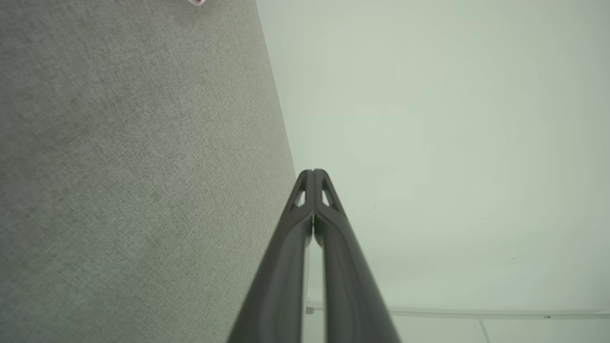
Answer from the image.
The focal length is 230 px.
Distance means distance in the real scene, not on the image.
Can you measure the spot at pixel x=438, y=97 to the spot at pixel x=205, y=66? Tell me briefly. approx 555 millimetres
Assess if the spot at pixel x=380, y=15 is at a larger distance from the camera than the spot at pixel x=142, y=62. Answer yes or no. yes
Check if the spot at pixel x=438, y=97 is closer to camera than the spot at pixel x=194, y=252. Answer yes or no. no
